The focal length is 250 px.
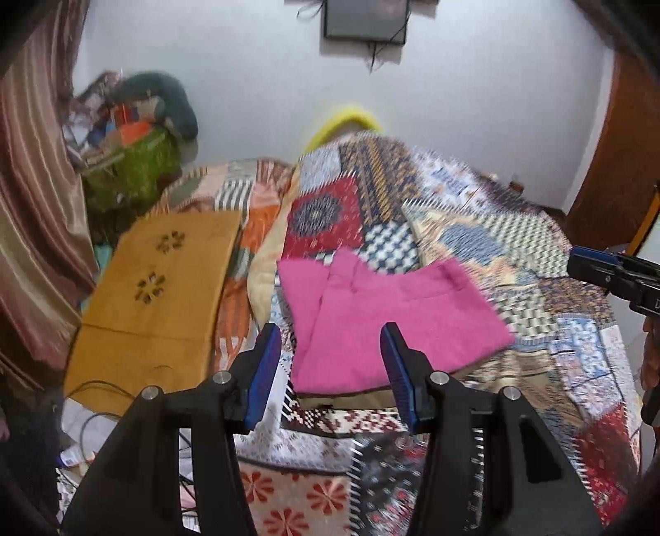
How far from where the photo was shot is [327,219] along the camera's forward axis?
19.47 inches

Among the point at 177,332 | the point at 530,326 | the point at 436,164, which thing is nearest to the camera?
the point at 530,326

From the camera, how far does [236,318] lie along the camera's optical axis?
1.428 ft

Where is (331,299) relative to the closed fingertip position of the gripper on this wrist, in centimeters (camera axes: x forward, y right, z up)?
(14.7, 0.0, -0.3)

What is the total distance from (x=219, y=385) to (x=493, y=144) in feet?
6.09

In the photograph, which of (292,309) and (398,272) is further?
(398,272)

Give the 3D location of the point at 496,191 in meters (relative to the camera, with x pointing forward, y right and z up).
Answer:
(0.576, 0.460, 0.207)

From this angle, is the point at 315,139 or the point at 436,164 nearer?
the point at 436,164

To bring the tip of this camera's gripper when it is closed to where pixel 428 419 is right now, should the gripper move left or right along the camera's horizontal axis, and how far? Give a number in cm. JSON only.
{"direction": "right", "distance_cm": 3.0}

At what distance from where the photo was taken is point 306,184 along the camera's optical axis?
62.2cm

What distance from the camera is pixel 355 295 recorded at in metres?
0.29

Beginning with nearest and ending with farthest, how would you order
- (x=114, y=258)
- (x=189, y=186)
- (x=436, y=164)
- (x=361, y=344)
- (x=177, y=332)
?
(x=361, y=344) → (x=177, y=332) → (x=114, y=258) → (x=436, y=164) → (x=189, y=186)

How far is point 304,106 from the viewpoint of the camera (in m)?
1.14

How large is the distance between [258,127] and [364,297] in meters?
1.28

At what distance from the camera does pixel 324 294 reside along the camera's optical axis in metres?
0.28

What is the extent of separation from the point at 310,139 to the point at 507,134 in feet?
4.27

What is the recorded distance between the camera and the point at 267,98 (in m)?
1.09

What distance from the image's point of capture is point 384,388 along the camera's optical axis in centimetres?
25.1

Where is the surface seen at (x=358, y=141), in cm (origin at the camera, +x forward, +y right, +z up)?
(63.3, 7.3, 33.8)

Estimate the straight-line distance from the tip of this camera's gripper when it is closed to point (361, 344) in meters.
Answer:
0.13

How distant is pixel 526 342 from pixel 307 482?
1.110ft

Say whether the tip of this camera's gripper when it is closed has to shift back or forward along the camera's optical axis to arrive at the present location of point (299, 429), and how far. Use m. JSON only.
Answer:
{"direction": "forward", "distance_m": 0.087}

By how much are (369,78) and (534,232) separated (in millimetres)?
1090

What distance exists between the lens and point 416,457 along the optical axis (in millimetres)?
207

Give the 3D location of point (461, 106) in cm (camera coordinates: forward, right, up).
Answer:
(112.7, 75.9, 93.0)

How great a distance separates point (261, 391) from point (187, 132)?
4.839 feet

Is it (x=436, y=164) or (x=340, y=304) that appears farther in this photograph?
(x=436, y=164)
